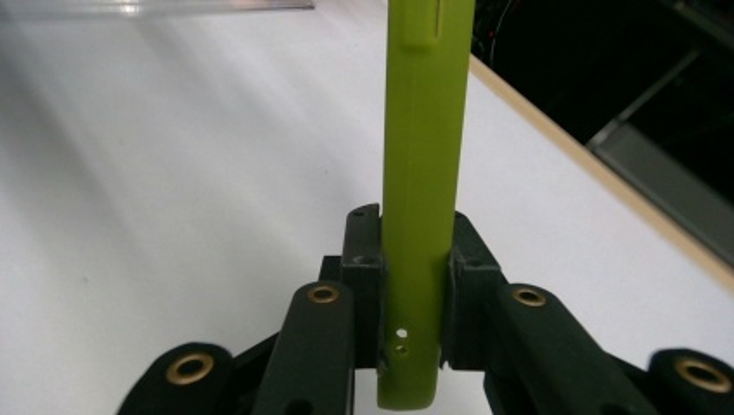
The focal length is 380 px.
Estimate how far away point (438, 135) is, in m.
0.074
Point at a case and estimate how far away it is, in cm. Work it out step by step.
Pixel: (424, 173)
Endpoints: (382, 203), (453, 205)
Span in pixels = sqrt((453 - 382)**2 + (205 - 203)**2) = 71 px
Physical span ~ 1.5 cm
Depth = focal length * physical span / span in pixels = 380 * 1.5 / 71 = 8.0 cm
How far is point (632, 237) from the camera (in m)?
0.322
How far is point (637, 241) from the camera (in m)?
0.321
